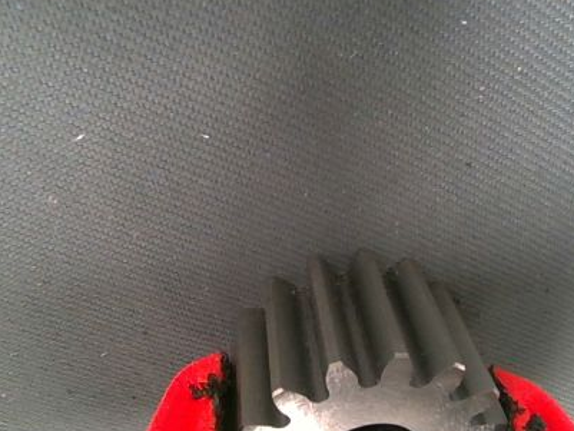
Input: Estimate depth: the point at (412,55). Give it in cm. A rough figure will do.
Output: around 8 cm
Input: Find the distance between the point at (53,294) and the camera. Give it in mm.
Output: around 91 mm
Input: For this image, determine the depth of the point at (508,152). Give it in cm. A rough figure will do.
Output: around 9 cm
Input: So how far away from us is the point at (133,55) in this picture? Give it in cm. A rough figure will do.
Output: around 7 cm
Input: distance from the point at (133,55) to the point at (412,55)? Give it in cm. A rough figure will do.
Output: around 4 cm
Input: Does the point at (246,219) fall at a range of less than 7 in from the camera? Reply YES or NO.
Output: YES
